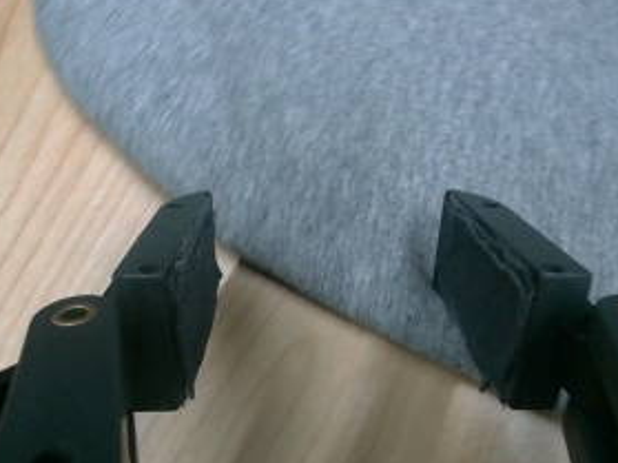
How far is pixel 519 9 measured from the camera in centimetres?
13.8

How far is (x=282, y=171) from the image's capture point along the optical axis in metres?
0.109

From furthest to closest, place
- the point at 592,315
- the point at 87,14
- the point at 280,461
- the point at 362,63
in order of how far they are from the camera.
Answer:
1. the point at 87,14
2. the point at 362,63
3. the point at 280,461
4. the point at 592,315

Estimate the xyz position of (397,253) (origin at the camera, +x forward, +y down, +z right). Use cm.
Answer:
(10.2, 0.5, 1.8)

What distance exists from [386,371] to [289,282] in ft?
0.092

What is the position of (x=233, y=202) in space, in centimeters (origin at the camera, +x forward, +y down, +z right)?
(10.7, -0.6, -1.7)

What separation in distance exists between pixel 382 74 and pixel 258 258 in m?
0.056

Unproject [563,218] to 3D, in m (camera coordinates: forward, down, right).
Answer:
(0.106, -0.003, 0.055)

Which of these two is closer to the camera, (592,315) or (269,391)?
(592,315)

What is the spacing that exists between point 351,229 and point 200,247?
1.35 inches

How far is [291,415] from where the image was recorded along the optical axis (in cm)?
9.9

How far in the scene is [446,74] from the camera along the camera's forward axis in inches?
5.08

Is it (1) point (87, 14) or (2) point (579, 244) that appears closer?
(2) point (579, 244)

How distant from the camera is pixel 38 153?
0.125 m

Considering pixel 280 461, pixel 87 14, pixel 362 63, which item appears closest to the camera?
pixel 280 461

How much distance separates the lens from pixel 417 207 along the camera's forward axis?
0.105 metres

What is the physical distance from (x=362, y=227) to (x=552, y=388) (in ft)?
0.153

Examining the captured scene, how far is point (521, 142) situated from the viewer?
0.395 ft

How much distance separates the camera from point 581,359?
0.069 meters

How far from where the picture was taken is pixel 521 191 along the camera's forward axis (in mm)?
107

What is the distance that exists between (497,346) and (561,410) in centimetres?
3.5

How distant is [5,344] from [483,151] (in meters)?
0.117

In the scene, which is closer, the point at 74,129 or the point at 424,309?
the point at 424,309
